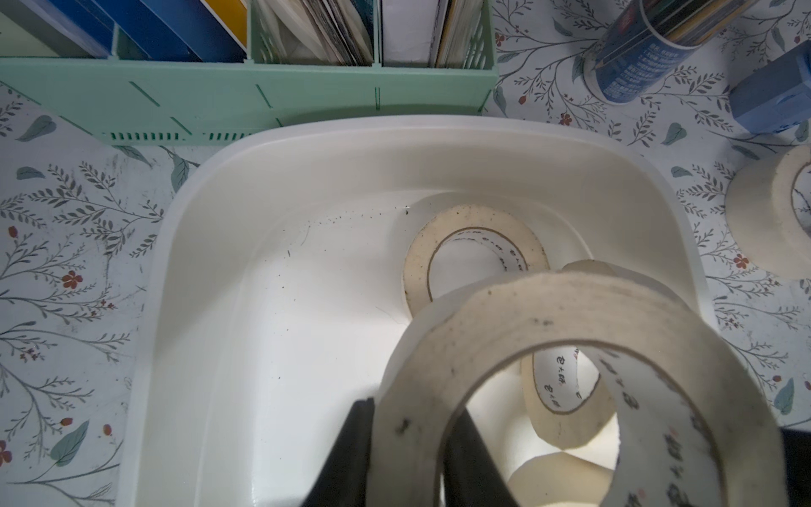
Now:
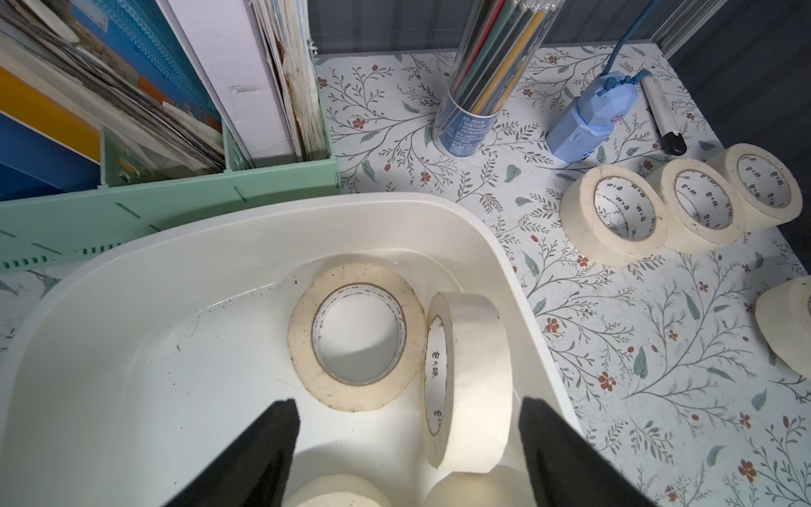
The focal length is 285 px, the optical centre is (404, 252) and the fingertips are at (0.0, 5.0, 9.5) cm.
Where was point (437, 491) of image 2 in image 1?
[537, 464]
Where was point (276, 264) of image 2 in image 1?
[395, 189]
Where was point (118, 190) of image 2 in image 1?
[263, 68]
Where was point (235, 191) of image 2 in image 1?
[374, 94]
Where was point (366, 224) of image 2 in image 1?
[514, 161]
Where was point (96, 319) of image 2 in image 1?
[231, 208]
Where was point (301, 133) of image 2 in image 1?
[444, 37]
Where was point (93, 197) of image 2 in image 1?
[239, 72]
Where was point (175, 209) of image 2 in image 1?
[306, 104]
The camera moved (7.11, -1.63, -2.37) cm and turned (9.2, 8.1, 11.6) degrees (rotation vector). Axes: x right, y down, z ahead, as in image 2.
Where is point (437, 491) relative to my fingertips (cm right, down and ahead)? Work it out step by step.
Same point in image 1: (537, 464)
Lens distortion: small
With the camera's turn undone = (537, 464) rotated by (-9.2, -8.1, -11.6) degrees = (551, 495)
Parallax in x = 551 - 437 = 114 px
Pixels from centre = 551 - 404 = 147 px
Depth = (focal length * move right - pixels from centre * move ahead) / parallax = (285 * 7.11 - 147 * (-2.37)) / 114 = (2026.35 - (-348.39)) / 114 = 2374.74 / 114 = 20.8 cm
Right of the camera ≈ 2.4 cm
Down from the camera ≈ 16.3 cm
From the fingertips = (right, down, depth) - fingertips = (2.4, 16.3, 20.8) - (0.0, 5.0, 9.5) = (2.4, 11.3, 11.3) cm
Would the fingertips close on that exact spot? no
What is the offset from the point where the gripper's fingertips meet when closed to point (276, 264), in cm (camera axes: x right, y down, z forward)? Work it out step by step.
Same point in image 1: (395, 189)
Lens distortion: small
With the camera's turn undone = (395, 189) rotated by (-9.2, -8.1, -11.6) degrees = (347, 242)
Parallax in x = 347 - 276 = 71 px
Pixels from centre = 347 - 404 = -57 px
Depth = (focal length * move right - pixels from centre * move ahead) / parallax = (285 * 7.11 - (-57) * (-2.37)) / 71 = (2026.35 - 135.09) / 71 = 1891.26 / 71 = 26.6 cm
Right of the camera = (x - centre x) * depth / focal length = (276 - 404) * 26.6 / 285 = -11.9 cm
Down from the camera = (y - centre y) * depth / focal length = (264 - 252) * 26.6 / 285 = 1.1 cm
From the fingertips = (right, down, depth) - fingertips = (-11.9, 1.1, 26.6) - (0.0, 5.0, 9.5) = (-11.9, -3.9, 17.1) cm
Would the fingertips close on that exact spot? no
